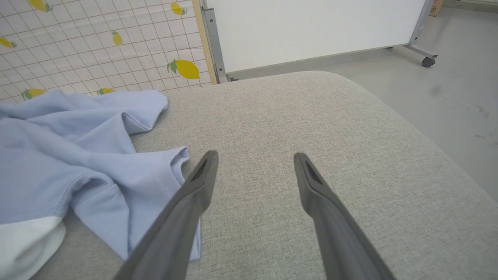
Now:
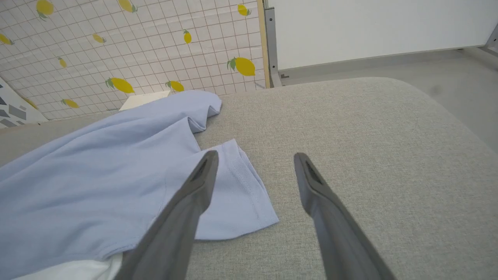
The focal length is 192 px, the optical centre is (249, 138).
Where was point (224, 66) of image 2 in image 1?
[164, 70]
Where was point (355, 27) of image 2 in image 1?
[295, 29]
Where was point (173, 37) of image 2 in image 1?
[100, 39]
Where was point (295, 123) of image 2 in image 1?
[221, 121]
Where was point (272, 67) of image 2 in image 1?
[219, 69]
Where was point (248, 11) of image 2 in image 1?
[183, 10]
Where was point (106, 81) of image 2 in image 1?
[23, 94]
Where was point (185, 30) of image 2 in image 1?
[113, 31]
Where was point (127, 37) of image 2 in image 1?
[43, 41]
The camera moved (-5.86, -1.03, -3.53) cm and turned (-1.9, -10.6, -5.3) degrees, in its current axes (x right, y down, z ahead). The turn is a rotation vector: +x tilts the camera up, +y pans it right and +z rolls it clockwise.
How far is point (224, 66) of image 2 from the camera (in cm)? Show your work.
Match in image 1: (164, 70)
Lens distortion: small
Corrected for the turn = (164, 70) rotated by (1.9, 10.6, 5.3) degrees = (209, 61)
Disparity in x = 209 − 224 = -15 px
Pixels from centre = 209 − 249 = -40 px
Depth = (focal length × move right − pixels from centre × move ahead) ÷ disparity = (192 × (-5.86) − (-40) × (-3.53)) ÷ (-15) = (-1125.12 − 141.2) ÷ (-15) = -1266.32 ÷ (-15) = 84.4 cm
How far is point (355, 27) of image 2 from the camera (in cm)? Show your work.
Match in image 1: (295, 29)
Lens distortion: small
Corrected for the turn = (295, 29) rotated by (1.9, 10.6, 5.3) degrees = (348, 19)
Disparity in y = 19 − 27 = -8 px, too small to triangulate
Estimated depth ≈ 89.8 cm
